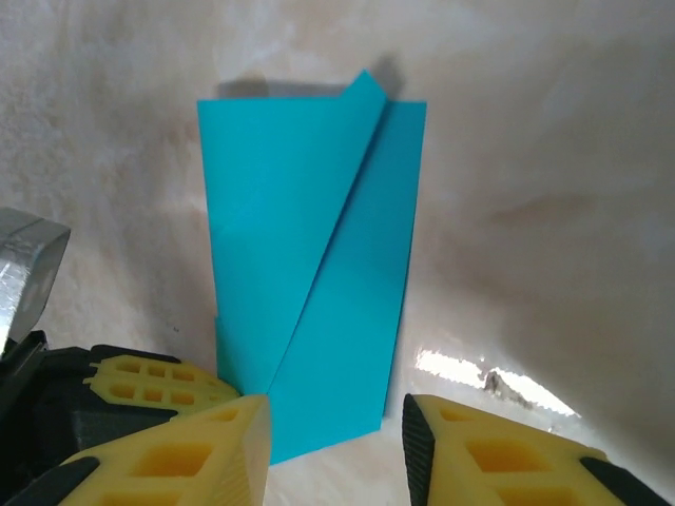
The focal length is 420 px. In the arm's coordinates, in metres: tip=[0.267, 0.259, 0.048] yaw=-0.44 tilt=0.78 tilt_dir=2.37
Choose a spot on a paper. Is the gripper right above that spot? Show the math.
Paper: at (310, 178)
Where the gripper would land: (429, 357)
Error right in the image ≈ -0.043 m
Error up in the image ≈ 0.051 m
Image right, in the arm's axes = (cos(yaw), sin(yaw)) = (cos(-0.44), sin(-0.44)) = (0.905, -0.426)
Image up, in the arm's axes = (-sin(yaw), cos(yaw)) = (0.426, 0.905)
Move = error right × image right + error up × image up = -0.043 × (0.905, -0.426) + 0.051 × (0.426, 0.905) = (-0.017, 0.064) m
Target = tip + move = (0.267, 0.259) + (-0.017, 0.064) = (0.250, 0.323) m
Distance to move = √((-0.017)² + 0.064²) = 0.066 m
Lined up (within 0.02 m)? 0.066 ≥ 0.02, so no
